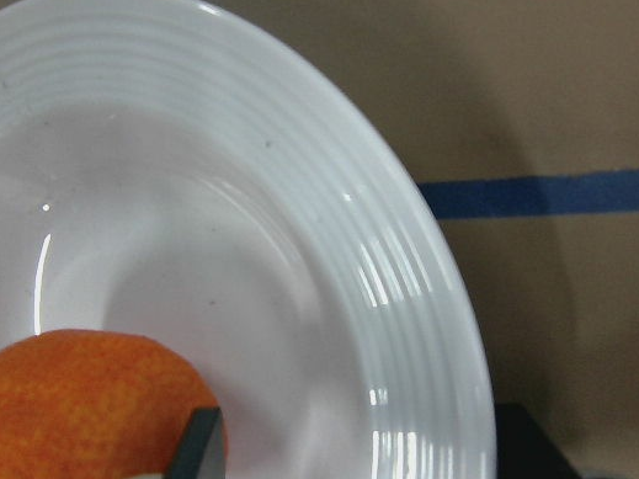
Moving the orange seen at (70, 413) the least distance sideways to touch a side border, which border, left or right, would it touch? Left
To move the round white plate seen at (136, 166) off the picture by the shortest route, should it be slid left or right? Left
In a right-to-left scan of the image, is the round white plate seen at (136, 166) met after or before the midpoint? After
